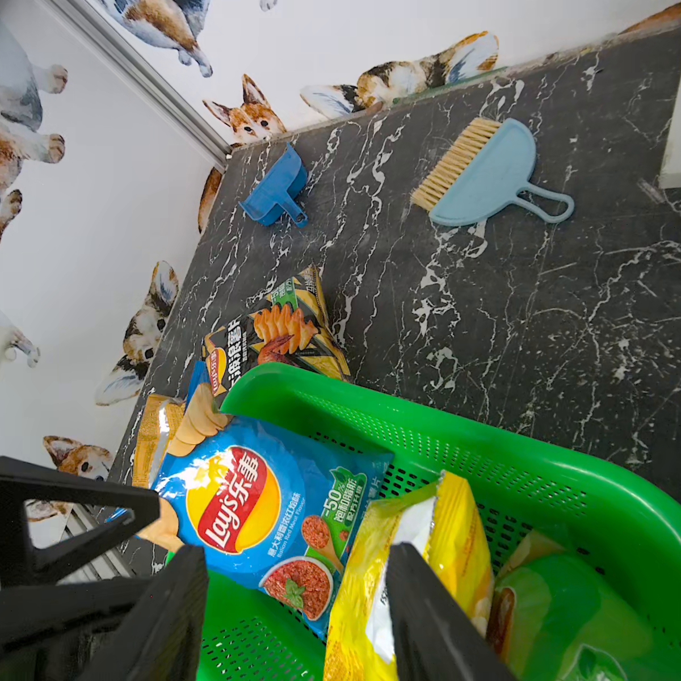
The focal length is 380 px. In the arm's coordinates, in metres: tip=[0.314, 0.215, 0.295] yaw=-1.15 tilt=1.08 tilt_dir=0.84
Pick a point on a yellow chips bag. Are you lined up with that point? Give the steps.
Yellow chips bag: pixel (432, 518)
Where the gripper would land if it went straight down: (506, 561)
Offset right in the image ~ 0.006 m, ignoring height (the point only appears left of the landing spot because of the viewpoint)
Offset up in the image ~ 0.015 m
Image right, in the arm's axes = (cos(yaw), sin(yaw)) = (cos(-1.15), sin(-1.15)) = (0.408, -0.913)
Image up, in the arm's axes = (-sin(yaw), cos(yaw)) = (0.913, 0.408)
Move = offset right * image right + offset up * image up = 0.006 * (0.408, -0.913) + 0.015 * (0.913, 0.408) = (0.016, 0.001) m
New position = tip + move = (0.314, 0.215) + (0.016, 0.001) = (0.330, 0.216) m
Distance to move = sqrt(0.016**2 + 0.001**2) = 0.016 m
Lined up (within 0.02 m)? 0.016 < 0.02, so yes
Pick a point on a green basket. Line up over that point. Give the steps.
Green basket: pixel (546, 486)
Where the gripper would land if it went straight down: (506, 561)
Offset right in the image ~ 0.037 m
Offset up in the image ~ 0.039 m
Image right, in the arm's axes = (cos(yaw), sin(yaw)) = (cos(-1.15), sin(-1.15)) = (0.408, -0.913)
Image up, in the arm's axes = (-sin(yaw), cos(yaw)) = (0.913, 0.408)
Move = offset right * image right + offset up * image up = 0.037 * (0.408, -0.913) + 0.039 * (0.913, 0.408) = (0.051, -0.018) m
New position = tip + move = (0.314, 0.215) + (0.051, -0.018) = (0.365, 0.197) m
Distance to move = sqrt(0.051**2 + (-0.018)**2) = 0.054 m
Lined up already (within 0.02 m)? 0.054 >= 0.02, so no
